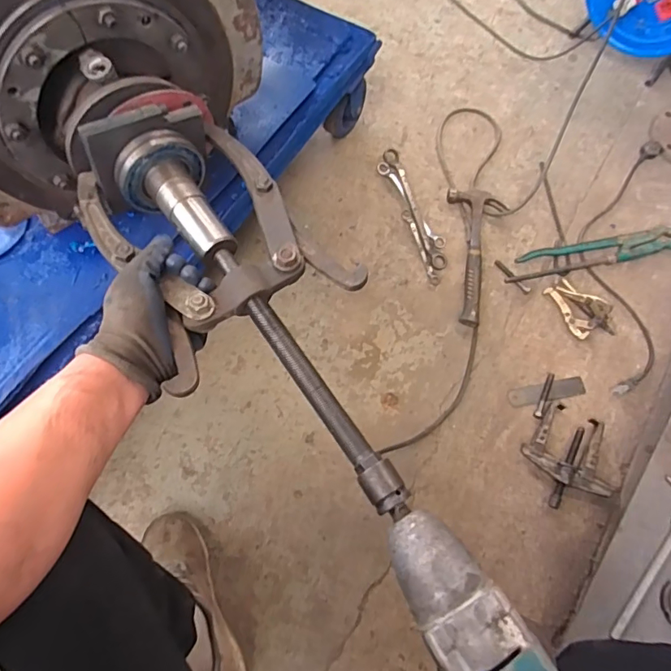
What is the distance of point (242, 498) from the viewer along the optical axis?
867 millimetres

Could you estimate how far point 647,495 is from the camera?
2.536 ft

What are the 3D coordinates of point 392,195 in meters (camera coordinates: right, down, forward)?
(0.129, -0.316, 1.092)

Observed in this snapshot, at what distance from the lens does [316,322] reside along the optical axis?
38.98 inches

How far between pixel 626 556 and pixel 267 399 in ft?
2.122

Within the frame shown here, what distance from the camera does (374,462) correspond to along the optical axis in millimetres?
423

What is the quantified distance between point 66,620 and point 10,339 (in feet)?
1.610

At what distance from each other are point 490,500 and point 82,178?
31.75 inches

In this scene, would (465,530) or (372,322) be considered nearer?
(465,530)

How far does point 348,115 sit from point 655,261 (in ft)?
2.408

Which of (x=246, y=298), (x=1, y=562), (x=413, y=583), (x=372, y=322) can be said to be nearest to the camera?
(x=1, y=562)

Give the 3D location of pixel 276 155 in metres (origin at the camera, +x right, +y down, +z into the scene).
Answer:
(-0.106, -0.324, 0.872)

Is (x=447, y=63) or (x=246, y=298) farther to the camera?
(x=447, y=63)

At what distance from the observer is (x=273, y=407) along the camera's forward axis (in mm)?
929

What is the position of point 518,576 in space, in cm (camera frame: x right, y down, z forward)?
(31.6, 41.5, 83.5)

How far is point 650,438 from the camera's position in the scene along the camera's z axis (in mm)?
898

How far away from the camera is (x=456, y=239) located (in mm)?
1057

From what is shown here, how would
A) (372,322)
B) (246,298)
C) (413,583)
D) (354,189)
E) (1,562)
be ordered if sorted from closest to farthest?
1. (1,562)
2. (413,583)
3. (246,298)
4. (372,322)
5. (354,189)

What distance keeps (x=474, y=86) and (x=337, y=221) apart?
0.516m

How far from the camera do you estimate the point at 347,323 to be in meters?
0.994

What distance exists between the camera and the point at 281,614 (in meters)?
0.811

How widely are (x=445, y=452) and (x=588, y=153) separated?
791 millimetres

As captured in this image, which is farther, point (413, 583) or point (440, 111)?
point (440, 111)
